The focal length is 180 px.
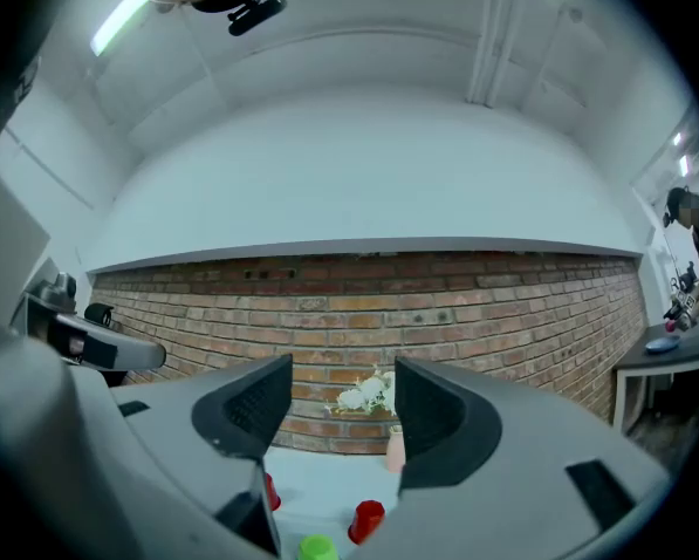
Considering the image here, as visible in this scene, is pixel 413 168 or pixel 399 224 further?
pixel 413 168

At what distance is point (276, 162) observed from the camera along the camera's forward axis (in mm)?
671

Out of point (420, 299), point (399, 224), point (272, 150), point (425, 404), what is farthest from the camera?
point (272, 150)

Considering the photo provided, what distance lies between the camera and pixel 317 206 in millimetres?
560

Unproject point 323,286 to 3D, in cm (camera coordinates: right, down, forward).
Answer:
(-9.1, 2.3, 62.1)

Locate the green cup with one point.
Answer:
(315, 552)

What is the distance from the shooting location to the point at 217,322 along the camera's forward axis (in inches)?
23.53

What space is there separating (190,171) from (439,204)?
4.622 ft

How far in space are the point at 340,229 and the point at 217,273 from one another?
0.592 metres

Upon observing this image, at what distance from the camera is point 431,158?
2.008 feet

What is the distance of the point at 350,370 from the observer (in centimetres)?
52.2

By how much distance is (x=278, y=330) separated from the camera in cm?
57.7

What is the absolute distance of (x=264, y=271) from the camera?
0.657 m

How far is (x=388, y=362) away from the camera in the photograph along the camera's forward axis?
523 millimetres

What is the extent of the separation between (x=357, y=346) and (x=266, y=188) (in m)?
0.686

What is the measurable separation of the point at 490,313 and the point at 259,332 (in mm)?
829

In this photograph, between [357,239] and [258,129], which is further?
[258,129]

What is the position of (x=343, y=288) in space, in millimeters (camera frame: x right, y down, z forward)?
(-20, 31, 612)
